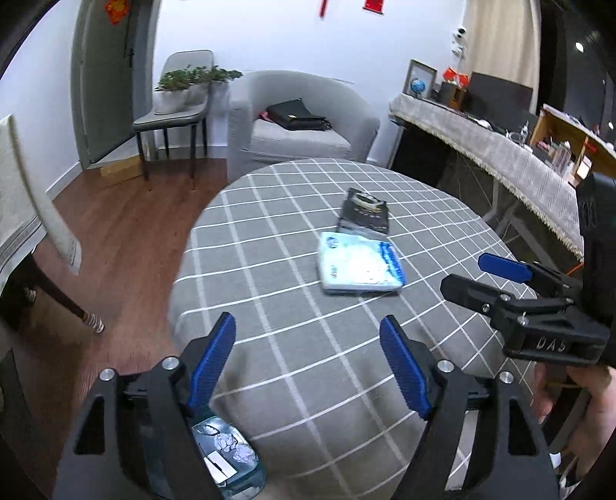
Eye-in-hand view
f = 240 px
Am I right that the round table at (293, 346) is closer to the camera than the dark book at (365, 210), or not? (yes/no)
yes
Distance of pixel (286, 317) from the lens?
17.0 cm
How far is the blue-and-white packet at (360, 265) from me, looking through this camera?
19.9 cm
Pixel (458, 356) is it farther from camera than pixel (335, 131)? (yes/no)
no
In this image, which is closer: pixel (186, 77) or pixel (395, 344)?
pixel (395, 344)
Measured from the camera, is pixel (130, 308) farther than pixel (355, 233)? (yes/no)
yes
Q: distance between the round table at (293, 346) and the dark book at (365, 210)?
16.8 cm
